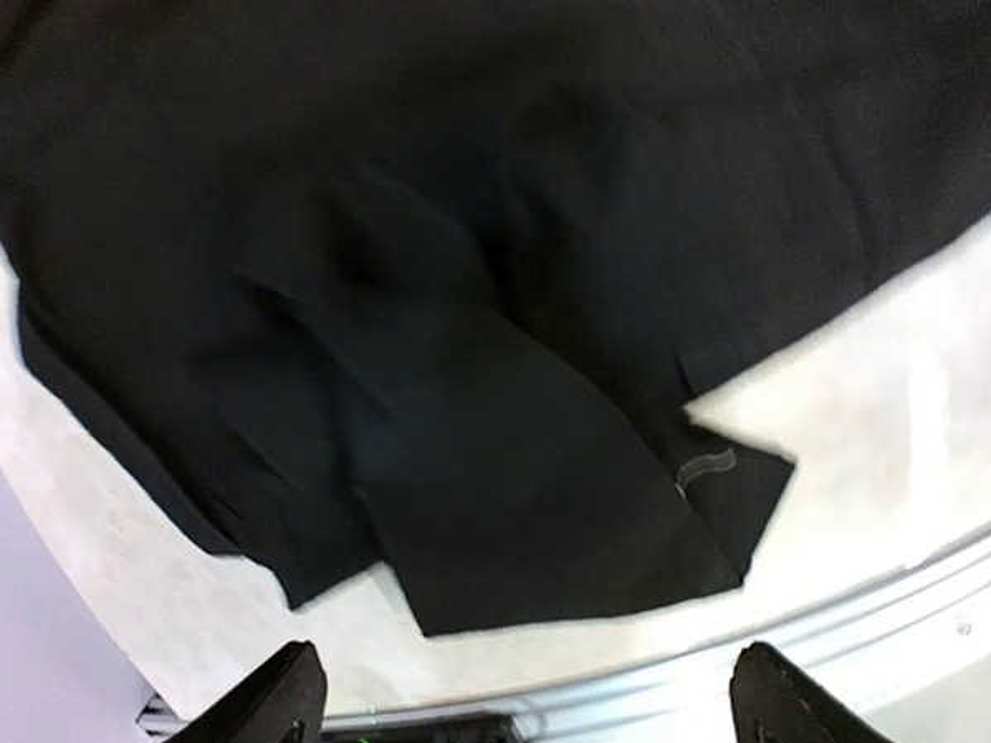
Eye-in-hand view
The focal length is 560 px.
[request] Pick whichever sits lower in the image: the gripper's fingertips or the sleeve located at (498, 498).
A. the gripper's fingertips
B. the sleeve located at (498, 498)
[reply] A
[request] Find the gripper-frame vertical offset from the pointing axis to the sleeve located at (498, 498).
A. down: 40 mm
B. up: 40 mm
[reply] A
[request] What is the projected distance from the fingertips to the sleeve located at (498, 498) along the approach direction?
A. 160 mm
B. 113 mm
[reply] B
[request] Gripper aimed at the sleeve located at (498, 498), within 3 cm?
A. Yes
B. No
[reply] B
